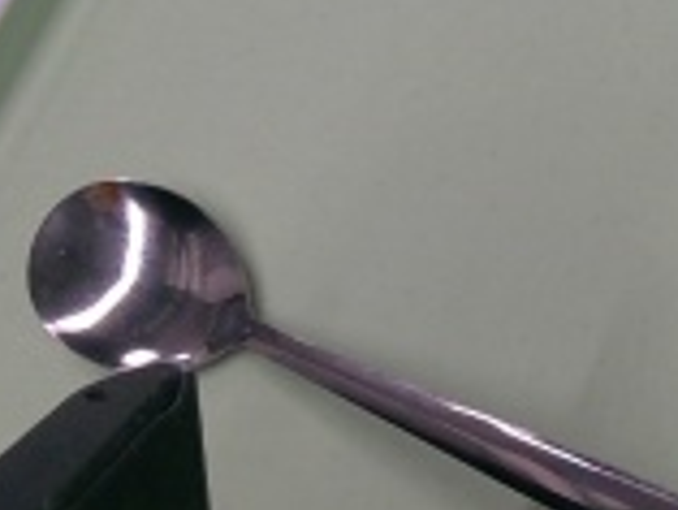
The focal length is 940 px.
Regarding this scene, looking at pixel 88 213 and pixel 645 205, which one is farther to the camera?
pixel 88 213

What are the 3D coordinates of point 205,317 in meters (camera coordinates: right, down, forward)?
(-0.024, 0.012, 0.178)

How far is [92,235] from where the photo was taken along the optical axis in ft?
0.635

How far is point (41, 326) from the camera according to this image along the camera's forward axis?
0.688ft

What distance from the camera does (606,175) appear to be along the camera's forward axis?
14.8 cm

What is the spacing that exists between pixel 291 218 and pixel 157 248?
26mm

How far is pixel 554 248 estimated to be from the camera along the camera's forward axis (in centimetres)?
14.8

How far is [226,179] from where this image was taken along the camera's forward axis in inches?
7.72

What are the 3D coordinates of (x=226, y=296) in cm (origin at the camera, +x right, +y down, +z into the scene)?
(-2.0, 0.8, 17.9)

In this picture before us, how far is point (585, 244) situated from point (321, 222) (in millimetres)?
53

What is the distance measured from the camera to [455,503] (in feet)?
0.459

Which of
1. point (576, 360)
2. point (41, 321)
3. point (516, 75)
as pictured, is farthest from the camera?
point (41, 321)

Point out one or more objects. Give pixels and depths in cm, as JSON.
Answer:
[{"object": "spoon", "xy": [494, 438], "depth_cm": 12.9}]

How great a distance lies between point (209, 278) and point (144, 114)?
0.177 ft

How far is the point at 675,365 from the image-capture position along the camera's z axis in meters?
0.129

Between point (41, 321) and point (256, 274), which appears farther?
point (41, 321)

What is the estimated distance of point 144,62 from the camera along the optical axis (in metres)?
0.226
